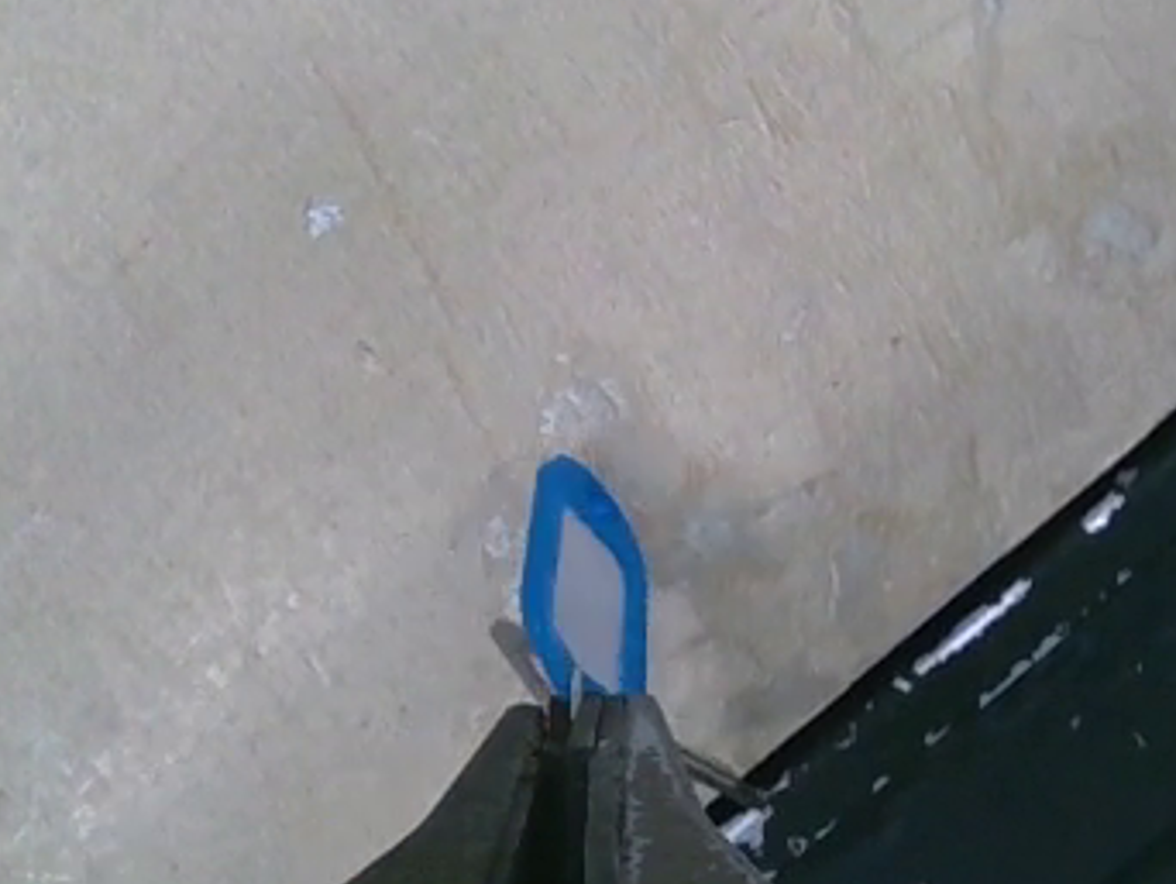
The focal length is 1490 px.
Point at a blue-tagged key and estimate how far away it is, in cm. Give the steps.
Location: (579, 596)
Edge pixels: (524, 579), (648, 579)
Size in pixels = 648 - 524 = 124 px
Real size: about 1.7 cm
Distance from the camera = focal length * real size / size in pixels = 1490 * 1.7 / 124 = 20.4 cm
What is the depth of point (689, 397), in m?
0.205
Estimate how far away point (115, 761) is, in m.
0.209
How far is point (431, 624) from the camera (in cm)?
20.8
